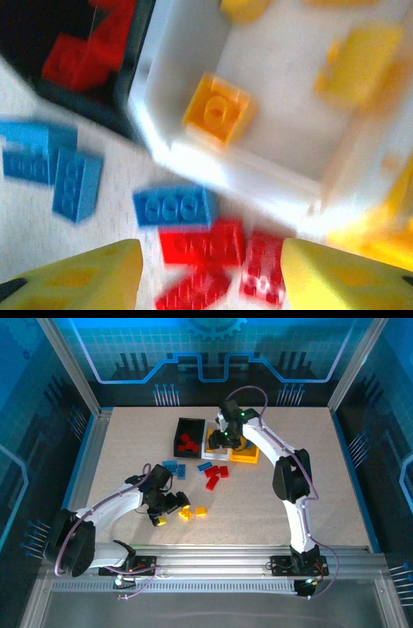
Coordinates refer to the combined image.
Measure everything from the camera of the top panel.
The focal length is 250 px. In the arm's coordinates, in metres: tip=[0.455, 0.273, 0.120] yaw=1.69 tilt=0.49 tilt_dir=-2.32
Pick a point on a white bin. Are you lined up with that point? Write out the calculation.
White bin: pixel (171, 65)
Spot straight below the gripper: (247, 201)
Error right in the picture ≈ -0.032 m
Error up in the picture ≈ 0.078 m
Picture right, in the arm's axes = (cos(yaw), sin(yaw)) = (cos(1.69), sin(1.69)) = (-0.119, 0.993)
Picture up, in the arm's axes = (-sin(yaw), cos(yaw)) = (-0.993, -0.119)
Move = error right × picture right + error up × picture up = -0.032 × (-0.119, 0.993) + 0.078 × (-0.993, -0.119) = (-0.074, -0.041) m
Goal = tip + move = (0.455, 0.273) + (-0.074, -0.041) = (0.381, 0.232) m
Length of the move = √((-0.074)² + (-0.041)²) = 0.085 m
Lined up (within 0.02 m)? 0.085 ≥ 0.02, so no
